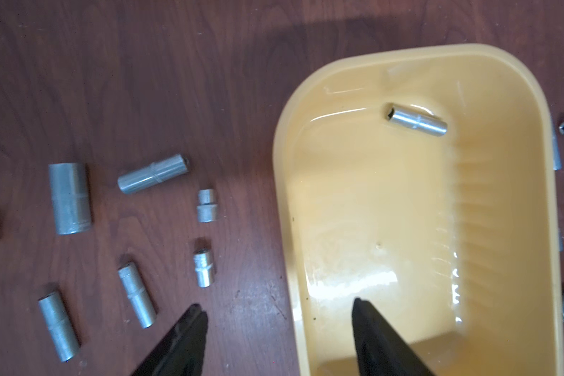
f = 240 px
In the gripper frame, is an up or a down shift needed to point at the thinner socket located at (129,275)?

down

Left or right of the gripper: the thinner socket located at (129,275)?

left

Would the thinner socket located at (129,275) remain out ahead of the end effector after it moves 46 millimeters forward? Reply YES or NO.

YES

